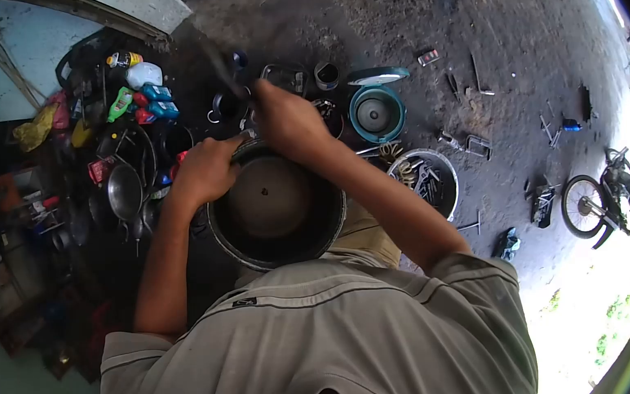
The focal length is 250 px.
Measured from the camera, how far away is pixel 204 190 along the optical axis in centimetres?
32.7

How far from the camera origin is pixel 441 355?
0.167 metres

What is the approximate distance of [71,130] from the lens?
1.129 m

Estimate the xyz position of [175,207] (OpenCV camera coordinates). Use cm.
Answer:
(-19.2, 1.5, 30.8)

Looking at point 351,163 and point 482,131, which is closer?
point 351,163

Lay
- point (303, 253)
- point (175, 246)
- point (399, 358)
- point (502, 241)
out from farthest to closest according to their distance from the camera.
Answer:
point (502, 241), point (303, 253), point (175, 246), point (399, 358)

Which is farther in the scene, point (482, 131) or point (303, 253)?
point (482, 131)

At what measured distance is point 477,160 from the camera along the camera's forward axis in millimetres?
1293

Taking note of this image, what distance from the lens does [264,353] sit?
187mm

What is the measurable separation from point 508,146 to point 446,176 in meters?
0.569

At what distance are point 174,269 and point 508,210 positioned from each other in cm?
188.3

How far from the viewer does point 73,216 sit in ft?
4.315

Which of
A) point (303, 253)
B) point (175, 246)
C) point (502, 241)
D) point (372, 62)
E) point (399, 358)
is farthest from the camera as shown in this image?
point (502, 241)

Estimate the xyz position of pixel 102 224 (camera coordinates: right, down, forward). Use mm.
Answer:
(-1602, 210, 1381)

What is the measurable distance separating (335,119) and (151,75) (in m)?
1.115

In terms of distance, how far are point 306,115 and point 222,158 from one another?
0.134 m

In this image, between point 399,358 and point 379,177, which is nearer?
point 399,358

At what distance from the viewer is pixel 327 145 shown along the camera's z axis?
1.105 feet

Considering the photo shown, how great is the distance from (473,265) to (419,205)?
11.9cm

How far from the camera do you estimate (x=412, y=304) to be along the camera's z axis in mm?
228

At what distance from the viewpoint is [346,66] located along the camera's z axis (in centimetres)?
121.3

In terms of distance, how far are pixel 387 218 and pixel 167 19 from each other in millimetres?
1549

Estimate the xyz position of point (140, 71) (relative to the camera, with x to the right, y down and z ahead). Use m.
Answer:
(-0.957, -0.716, 1.017)
